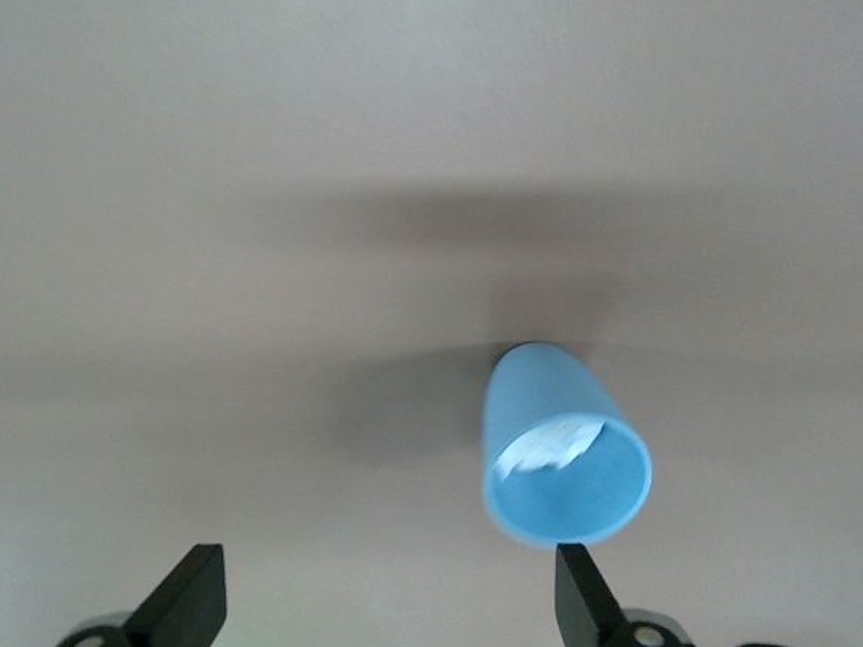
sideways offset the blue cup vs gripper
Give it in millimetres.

My estimate is 90 mm right.

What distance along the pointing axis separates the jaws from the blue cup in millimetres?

It's 161 mm.

